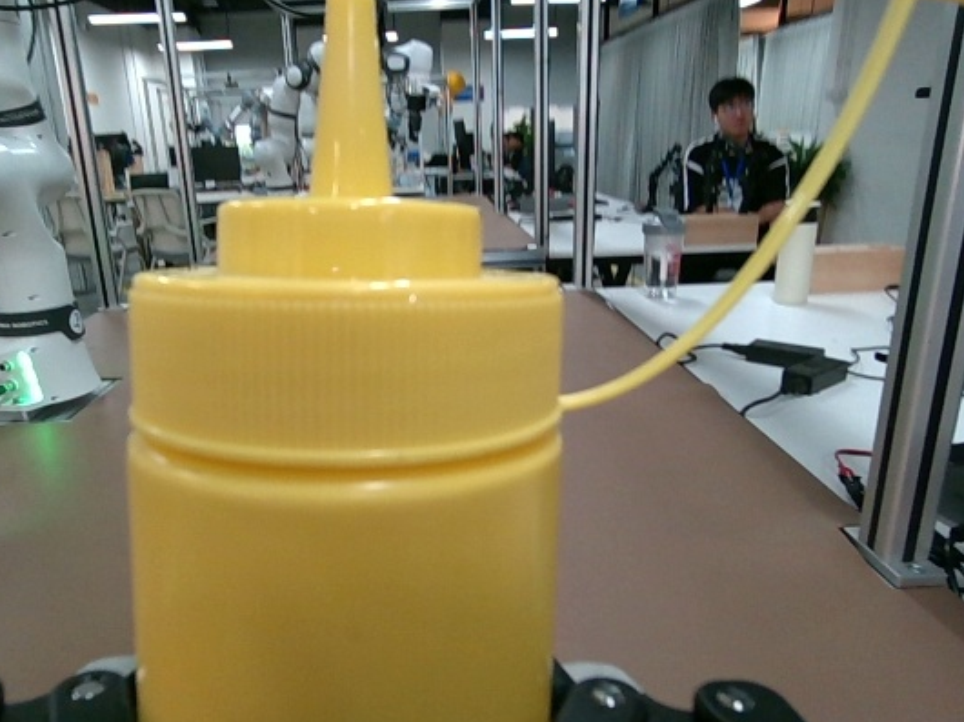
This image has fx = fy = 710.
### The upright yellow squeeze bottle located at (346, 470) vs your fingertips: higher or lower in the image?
higher

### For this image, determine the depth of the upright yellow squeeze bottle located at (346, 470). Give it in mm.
around 73 mm

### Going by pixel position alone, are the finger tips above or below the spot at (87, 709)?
above

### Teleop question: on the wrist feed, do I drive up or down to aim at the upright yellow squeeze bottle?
up

